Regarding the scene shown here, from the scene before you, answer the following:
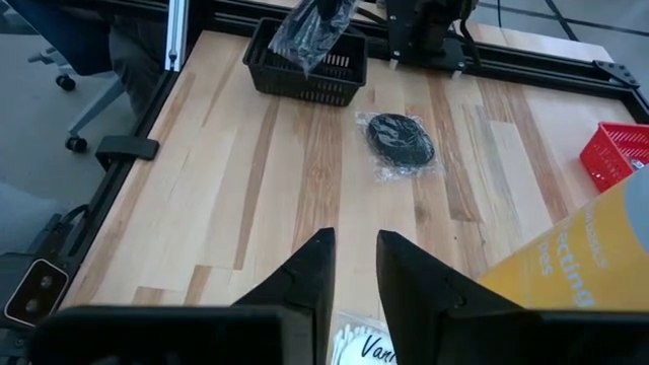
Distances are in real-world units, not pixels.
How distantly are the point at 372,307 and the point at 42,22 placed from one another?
1051mm

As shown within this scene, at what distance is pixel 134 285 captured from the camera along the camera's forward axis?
0.952ft

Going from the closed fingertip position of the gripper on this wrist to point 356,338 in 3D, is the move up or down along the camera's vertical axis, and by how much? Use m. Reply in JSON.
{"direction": "down", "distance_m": 0.112}

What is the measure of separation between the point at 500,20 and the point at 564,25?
1.927 feet

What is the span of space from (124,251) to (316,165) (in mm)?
217

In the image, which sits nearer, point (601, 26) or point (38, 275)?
point (38, 275)

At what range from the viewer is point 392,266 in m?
0.084

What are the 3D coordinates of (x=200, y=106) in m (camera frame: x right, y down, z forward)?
(-0.160, -0.098, 0.421)

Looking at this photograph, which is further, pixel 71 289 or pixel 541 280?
pixel 71 289

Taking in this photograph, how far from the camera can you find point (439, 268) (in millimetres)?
75

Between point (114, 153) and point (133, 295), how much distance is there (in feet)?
0.531

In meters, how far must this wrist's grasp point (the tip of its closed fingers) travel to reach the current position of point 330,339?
0.215

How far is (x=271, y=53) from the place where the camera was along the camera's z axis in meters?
0.492

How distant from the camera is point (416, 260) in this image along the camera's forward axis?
0.260 ft

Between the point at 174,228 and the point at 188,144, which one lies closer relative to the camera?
the point at 174,228

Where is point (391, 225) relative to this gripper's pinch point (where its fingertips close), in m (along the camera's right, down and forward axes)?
(0.063, 0.028, 0.255)

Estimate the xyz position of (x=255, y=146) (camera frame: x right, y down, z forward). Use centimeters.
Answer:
(-8.5, -4.5, 39.8)

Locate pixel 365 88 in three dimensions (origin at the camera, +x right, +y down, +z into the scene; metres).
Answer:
(0.060, -0.142, 0.491)

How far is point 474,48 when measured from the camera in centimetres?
53.9

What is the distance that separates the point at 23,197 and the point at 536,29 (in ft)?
10.784

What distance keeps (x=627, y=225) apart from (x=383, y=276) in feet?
0.532

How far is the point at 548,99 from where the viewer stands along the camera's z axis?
544 mm

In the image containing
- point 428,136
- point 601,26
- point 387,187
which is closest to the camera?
point 387,187

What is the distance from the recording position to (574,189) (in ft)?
1.432

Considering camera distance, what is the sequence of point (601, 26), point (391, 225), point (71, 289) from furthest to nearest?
point (601, 26)
point (391, 225)
point (71, 289)

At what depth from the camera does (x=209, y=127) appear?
15.93 inches

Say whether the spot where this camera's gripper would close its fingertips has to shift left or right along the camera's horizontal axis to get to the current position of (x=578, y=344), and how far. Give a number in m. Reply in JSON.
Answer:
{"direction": "right", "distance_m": 0.017}
